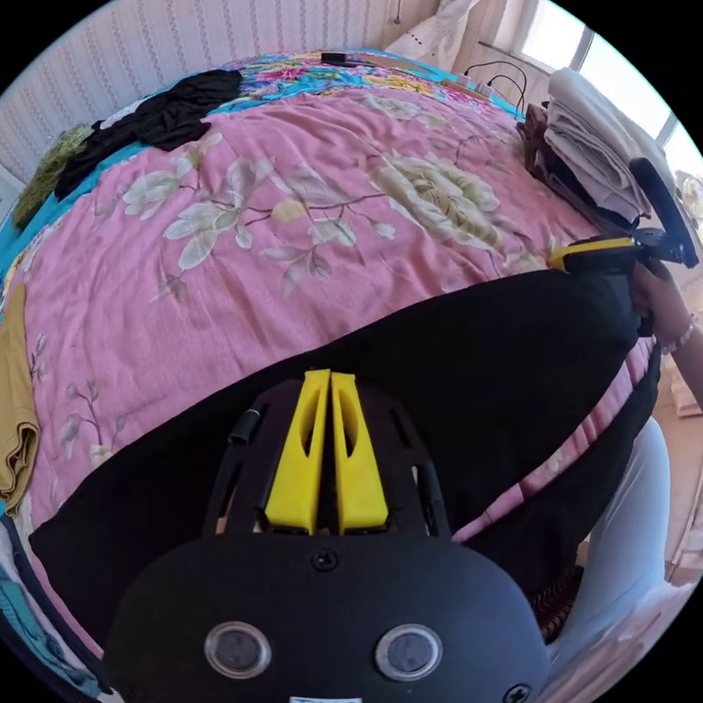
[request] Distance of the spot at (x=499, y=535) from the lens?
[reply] About 16 cm
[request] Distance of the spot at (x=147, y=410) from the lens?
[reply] About 16 cm
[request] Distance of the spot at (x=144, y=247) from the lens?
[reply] About 21 cm
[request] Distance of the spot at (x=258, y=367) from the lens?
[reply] About 19 cm
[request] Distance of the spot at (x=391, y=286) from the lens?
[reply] About 24 cm
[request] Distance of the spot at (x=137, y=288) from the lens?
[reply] About 20 cm
